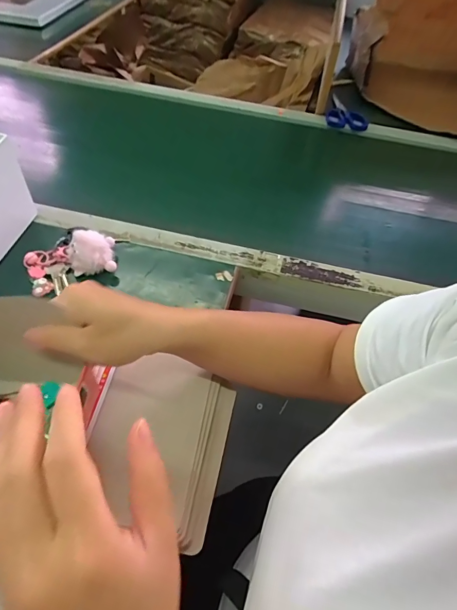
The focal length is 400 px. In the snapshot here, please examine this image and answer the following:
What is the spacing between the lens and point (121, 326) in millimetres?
315

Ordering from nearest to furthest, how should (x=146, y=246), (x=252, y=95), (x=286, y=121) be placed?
(x=146, y=246), (x=286, y=121), (x=252, y=95)

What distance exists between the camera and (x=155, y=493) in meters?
0.204

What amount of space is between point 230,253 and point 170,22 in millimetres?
2037

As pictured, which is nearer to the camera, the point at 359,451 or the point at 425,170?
the point at 359,451

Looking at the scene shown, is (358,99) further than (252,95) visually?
No

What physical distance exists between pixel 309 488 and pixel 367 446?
0.044 metres

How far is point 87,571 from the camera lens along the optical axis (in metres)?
0.160

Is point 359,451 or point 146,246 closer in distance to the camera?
point 359,451

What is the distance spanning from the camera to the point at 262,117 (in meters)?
0.819

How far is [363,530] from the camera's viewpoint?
0.203m

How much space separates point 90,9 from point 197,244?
1.023 meters

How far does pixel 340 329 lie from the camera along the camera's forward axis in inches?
15.63

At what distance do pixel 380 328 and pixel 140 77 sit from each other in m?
1.402

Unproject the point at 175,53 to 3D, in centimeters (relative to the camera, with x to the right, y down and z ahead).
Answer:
(-28.0, -132.3, 208.5)

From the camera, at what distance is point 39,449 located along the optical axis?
18.2 centimetres

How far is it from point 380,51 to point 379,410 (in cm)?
94.5

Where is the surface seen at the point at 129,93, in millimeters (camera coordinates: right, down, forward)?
(-218, -465, 872)

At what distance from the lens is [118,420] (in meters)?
0.350

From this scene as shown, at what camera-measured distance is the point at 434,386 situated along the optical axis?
23.3 centimetres

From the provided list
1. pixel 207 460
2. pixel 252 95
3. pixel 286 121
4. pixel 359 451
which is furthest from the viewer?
pixel 252 95

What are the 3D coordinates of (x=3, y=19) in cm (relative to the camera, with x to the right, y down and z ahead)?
(-58.3, -73.9, 102.5)

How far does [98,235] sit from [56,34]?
948 millimetres
